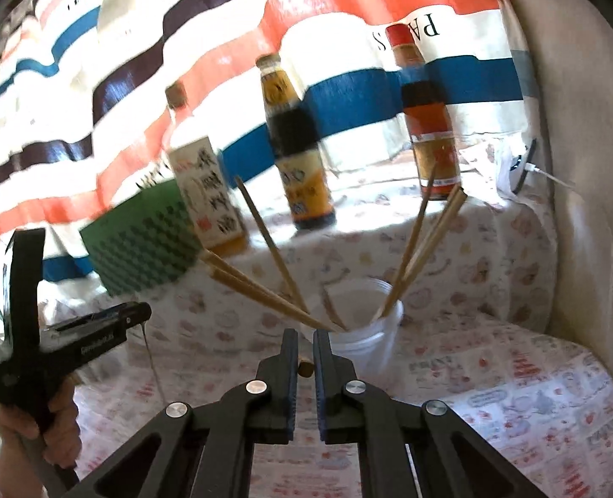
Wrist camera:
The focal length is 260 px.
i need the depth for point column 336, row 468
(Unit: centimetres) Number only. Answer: 16.6
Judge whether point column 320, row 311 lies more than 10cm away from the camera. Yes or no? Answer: Yes
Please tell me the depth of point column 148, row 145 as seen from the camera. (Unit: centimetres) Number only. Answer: 36.3
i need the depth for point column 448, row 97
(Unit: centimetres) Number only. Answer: 25.7
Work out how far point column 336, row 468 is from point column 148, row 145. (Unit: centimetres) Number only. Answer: 51.7
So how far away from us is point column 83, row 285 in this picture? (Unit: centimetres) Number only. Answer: 39.4
